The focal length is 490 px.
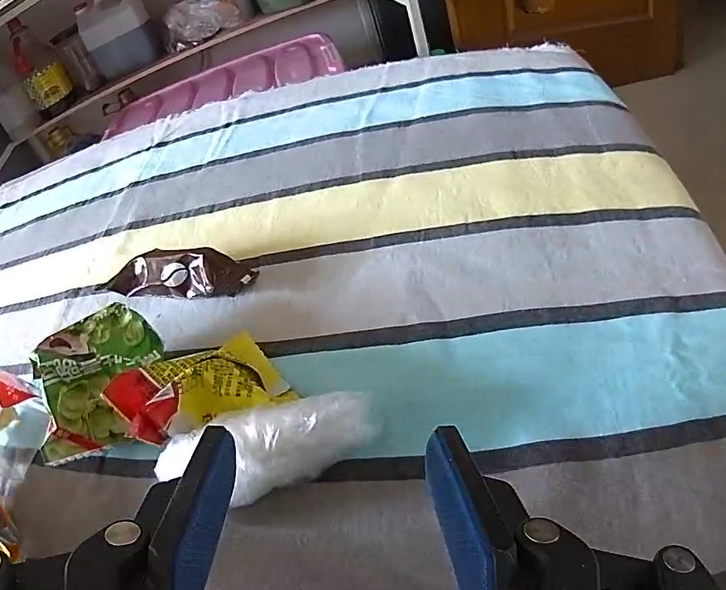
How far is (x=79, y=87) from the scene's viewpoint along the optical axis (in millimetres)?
992

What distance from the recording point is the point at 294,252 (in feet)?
0.73

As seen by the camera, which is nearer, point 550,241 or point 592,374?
point 592,374

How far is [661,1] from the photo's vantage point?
3.307 ft

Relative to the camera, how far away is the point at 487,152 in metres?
0.24

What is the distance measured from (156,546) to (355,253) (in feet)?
0.53

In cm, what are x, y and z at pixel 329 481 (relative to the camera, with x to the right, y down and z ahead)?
(-1.0, 6.0, 14.8)

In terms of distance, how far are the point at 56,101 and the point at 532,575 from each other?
4.276ft

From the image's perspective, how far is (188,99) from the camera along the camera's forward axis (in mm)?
918

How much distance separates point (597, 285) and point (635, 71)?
138.5 centimetres

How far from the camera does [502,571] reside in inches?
2.70

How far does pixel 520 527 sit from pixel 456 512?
15 mm

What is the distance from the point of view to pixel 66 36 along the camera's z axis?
898 millimetres

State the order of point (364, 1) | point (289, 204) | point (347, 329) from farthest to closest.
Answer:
point (364, 1), point (289, 204), point (347, 329)

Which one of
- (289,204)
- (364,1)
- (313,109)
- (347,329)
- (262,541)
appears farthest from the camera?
(364,1)

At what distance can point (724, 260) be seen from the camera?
0.17 meters

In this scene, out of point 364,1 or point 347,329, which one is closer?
point 347,329

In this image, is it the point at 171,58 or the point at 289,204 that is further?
the point at 171,58

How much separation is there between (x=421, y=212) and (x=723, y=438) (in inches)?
6.29

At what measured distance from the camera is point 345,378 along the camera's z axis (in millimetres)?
173

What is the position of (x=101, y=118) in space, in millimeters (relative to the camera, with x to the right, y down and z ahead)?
(-678, -477, 1082)

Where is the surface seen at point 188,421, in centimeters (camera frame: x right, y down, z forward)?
(-5.6, 4.1, 14.6)

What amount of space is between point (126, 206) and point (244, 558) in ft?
0.82
